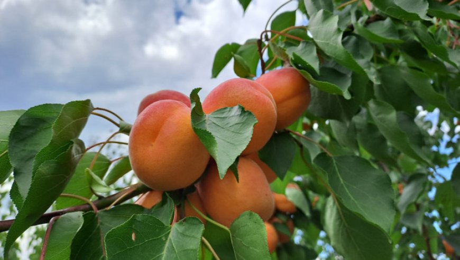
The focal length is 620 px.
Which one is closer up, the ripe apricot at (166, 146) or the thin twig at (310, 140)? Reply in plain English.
Should be the ripe apricot.
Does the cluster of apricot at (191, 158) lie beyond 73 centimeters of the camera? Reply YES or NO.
NO
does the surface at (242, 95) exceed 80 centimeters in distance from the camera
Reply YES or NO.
NO
